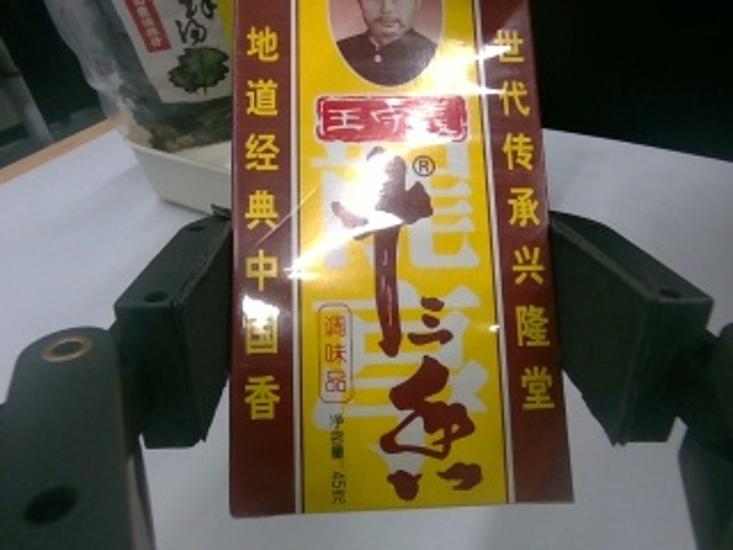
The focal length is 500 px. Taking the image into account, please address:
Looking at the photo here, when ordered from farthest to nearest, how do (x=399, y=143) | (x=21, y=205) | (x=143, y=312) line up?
1. (x=21, y=205)
2. (x=399, y=143)
3. (x=143, y=312)

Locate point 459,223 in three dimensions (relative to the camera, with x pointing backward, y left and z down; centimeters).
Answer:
(-8.4, -1.6, -0.9)

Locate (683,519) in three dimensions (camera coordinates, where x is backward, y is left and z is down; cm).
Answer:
(-18.0, -11.5, 8.8)

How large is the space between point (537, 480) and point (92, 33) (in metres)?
0.32

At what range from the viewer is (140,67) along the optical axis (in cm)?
29.5

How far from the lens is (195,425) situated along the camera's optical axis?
69mm

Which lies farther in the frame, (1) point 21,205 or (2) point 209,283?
(1) point 21,205

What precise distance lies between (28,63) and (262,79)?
6.249 feet

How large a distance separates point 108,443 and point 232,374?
3.3 centimetres

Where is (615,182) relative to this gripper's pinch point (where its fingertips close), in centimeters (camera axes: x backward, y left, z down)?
(-24.2, -16.8, -7.2)

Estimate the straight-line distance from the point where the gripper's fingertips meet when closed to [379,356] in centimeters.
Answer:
3.5

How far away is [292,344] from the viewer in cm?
7.8

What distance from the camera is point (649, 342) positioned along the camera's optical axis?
0.207 feet

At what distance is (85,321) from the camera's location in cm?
27.0

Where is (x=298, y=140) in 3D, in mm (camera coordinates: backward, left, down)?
(-85, 12, -23)

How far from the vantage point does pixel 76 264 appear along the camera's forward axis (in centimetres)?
31.0

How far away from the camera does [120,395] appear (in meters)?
0.05

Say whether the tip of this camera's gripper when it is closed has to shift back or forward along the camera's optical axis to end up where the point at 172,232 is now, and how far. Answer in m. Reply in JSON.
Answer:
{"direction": "forward", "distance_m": 0.216}

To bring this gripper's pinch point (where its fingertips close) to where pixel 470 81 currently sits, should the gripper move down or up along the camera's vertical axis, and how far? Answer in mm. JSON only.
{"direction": "up", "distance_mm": 41}

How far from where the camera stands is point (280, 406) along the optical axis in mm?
77

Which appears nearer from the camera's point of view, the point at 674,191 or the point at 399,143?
the point at 399,143

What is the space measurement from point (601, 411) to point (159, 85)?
313mm

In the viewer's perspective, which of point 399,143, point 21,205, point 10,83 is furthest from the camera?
point 10,83

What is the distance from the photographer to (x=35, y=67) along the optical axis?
1585mm

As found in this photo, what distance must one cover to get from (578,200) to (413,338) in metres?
0.30

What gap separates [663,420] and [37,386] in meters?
0.08
